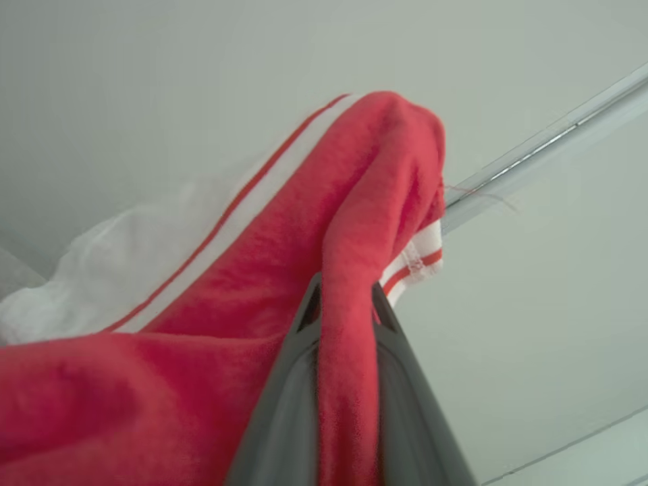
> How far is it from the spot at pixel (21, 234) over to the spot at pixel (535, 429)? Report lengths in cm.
~129.0 cm.
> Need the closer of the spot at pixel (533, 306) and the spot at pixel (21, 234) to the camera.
The spot at pixel (21, 234).
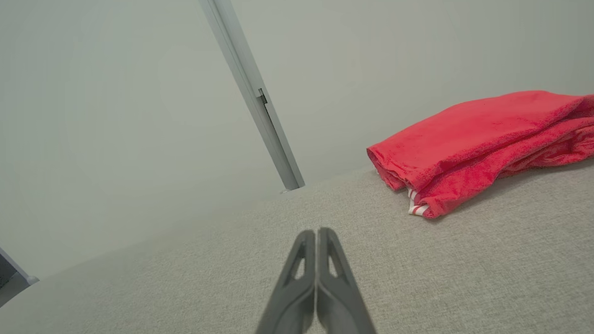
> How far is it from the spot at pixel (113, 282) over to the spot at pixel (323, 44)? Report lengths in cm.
~59.1 cm.
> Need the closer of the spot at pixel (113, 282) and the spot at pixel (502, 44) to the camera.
The spot at pixel (113, 282).
